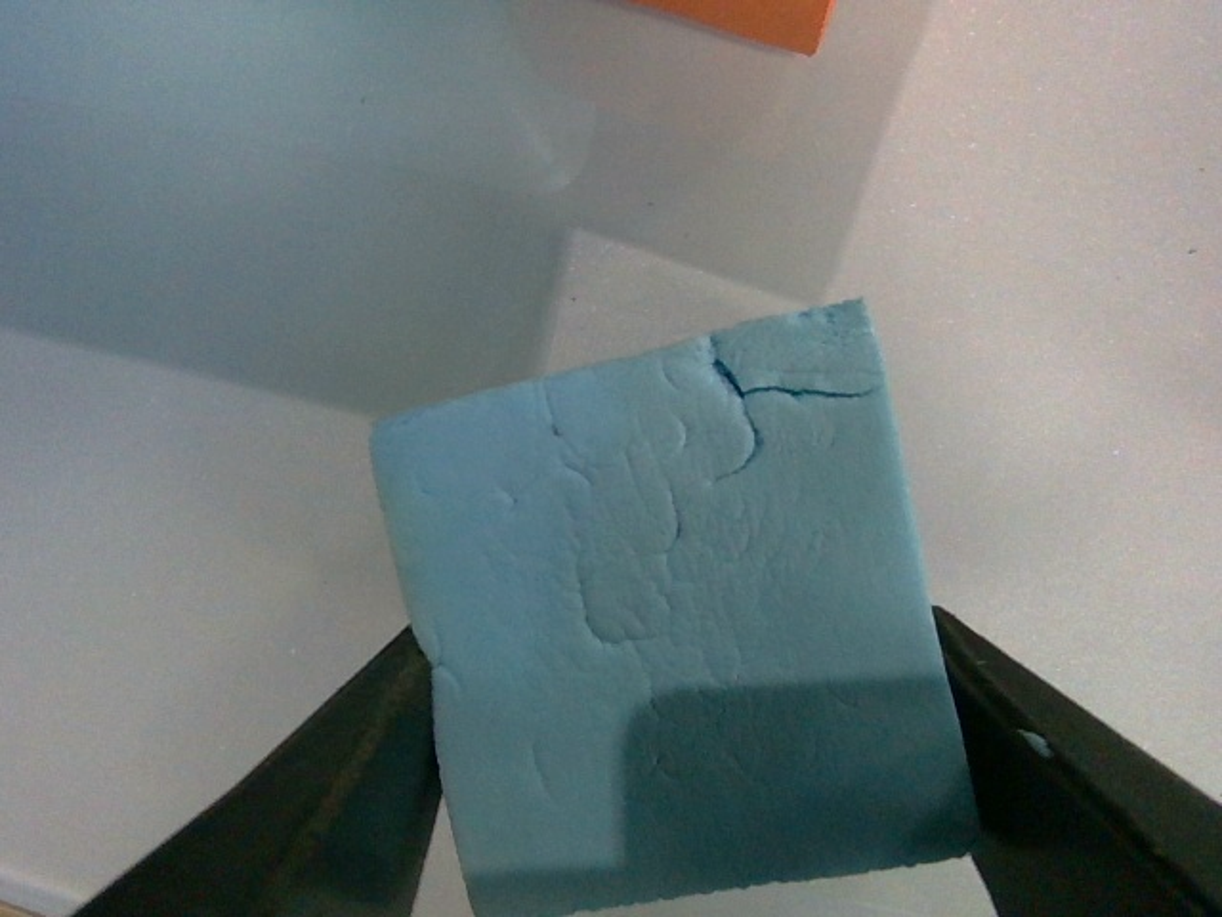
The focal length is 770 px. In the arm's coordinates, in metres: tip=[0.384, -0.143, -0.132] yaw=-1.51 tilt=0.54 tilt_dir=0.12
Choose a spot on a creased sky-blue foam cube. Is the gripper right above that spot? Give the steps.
Creased sky-blue foam cube: at (669, 574)
Going straight down, the gripper lands at: (676, 629)
Offset right in the image ≈ -0.002 m
Offset up in the image ≈ 0.009 m
Image right, in the arm's axes = (cos(yaw), sin(yaw)) = (cos(-1.51), sin(-1.51)) = (0.061, -0.998)
Image up, in the arm's axes = (-sin(yaw), cos(yaw)) = (0.998, 0.061)
Move = offset right × image right + offset up × image up = -0.002 × (0.061, -0.998) + 0.009 × (0.998, 0.061) = (0.009, 0.003) m
New position = tip + move = (0.384, -0.143) + (0.009, 0.003) = (0.393, -0.140) m
Distance to move = √(0.009² + 0.003²) = 0.009 m
Lined up (within 0.02 m)? 0.009 < 0.02, so yes
